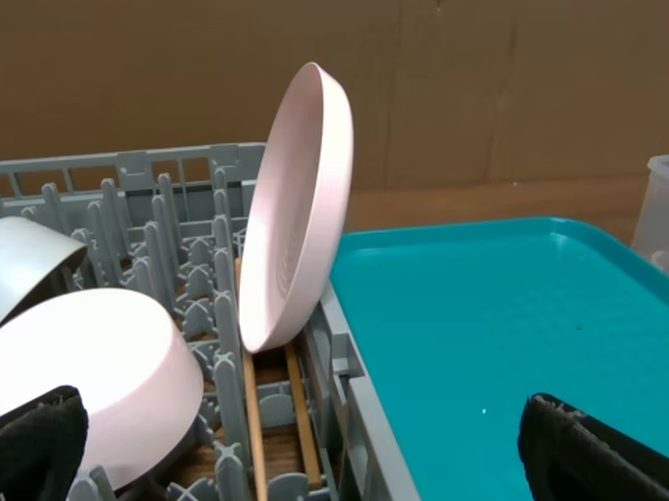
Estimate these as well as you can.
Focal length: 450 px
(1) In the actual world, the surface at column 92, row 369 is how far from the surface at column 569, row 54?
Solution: About 621 mm.
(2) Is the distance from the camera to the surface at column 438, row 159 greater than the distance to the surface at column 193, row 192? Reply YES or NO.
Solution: YES
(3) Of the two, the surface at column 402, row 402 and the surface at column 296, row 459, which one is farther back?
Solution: The surface at column 402, row 402 is further away.
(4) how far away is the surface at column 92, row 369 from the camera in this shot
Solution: I'd estimate 203 mm.
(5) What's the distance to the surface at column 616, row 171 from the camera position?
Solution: I'd say 674 mm.
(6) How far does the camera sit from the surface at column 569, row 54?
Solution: 573 mm.
